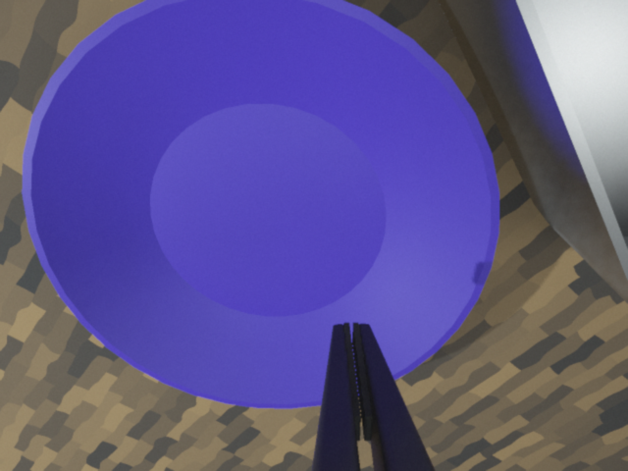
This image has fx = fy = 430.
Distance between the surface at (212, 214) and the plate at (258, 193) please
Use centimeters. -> 2 centimeters
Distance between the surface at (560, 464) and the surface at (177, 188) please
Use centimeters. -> 26 centimeters
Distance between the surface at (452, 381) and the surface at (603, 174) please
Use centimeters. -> 12 centimeters
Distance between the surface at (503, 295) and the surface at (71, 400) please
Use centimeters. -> 23 centimeters
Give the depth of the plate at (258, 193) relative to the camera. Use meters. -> 0.17 meters
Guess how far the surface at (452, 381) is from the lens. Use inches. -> 9 inches
